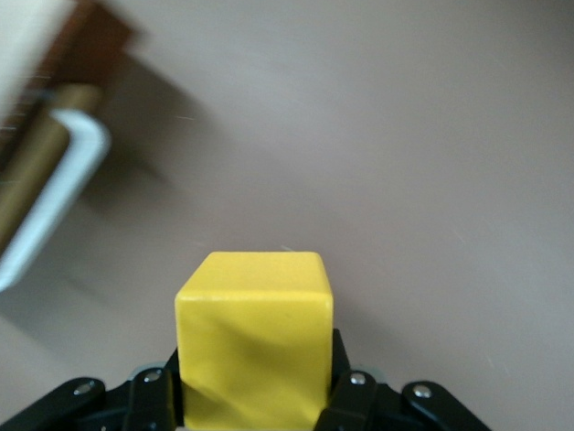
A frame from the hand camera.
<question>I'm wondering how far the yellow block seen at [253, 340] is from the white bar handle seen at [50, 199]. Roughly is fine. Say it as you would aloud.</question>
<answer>twenty-five centimetres</answer>
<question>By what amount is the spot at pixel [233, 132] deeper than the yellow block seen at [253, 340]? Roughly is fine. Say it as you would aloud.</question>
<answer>twenty-nine centimetres</answer>
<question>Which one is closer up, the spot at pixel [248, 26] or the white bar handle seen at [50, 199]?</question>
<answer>the white bar handle seen at [50, 199]</answer>
